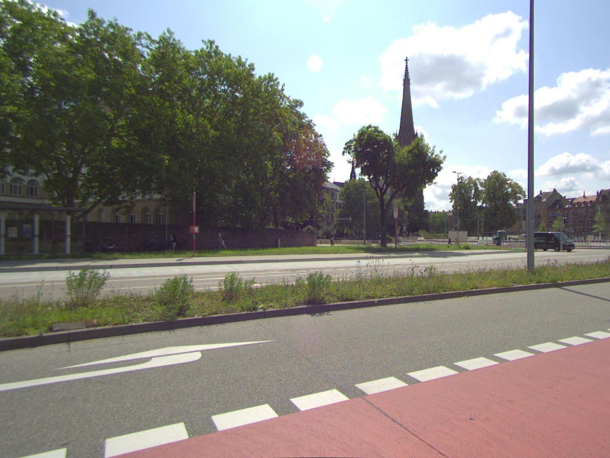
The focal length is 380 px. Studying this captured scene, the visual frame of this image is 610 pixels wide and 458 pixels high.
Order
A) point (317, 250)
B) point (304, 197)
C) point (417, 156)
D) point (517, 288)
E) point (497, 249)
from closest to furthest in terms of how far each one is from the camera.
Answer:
point (517, 288), point (317, 250), point (497, 249), point (417, 156), point (304, 197)

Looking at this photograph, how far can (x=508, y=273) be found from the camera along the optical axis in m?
10.4

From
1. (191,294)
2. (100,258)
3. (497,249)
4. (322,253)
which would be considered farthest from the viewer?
(497,249)

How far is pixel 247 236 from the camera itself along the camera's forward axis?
43.7 metres

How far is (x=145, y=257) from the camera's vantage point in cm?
1924

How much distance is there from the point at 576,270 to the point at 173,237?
28.6 metres

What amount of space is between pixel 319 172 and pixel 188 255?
28221 mm

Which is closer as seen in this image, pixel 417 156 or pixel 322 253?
pixel 322 253

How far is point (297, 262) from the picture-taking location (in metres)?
19.6

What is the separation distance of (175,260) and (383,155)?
72.4 ft

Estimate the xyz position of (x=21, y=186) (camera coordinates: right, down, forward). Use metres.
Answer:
(-42.63, -6.18, 58.55)

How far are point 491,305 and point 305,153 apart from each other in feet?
134

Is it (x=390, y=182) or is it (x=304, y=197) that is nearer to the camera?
(x=390, y=182)

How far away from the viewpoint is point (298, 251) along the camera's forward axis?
24806mm

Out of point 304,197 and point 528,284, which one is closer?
point 528,284

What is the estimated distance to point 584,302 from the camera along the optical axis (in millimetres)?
7647

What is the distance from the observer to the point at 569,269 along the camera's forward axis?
38.8ft

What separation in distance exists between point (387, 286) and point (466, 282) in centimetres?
245

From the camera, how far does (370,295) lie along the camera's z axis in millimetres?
7616

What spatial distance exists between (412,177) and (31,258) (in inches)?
1058

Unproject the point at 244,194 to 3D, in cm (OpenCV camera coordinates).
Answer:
(-627, -351, 3946)

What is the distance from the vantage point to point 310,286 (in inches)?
279

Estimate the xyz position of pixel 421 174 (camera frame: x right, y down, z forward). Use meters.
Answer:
(10.10, -4.49, 32.04)
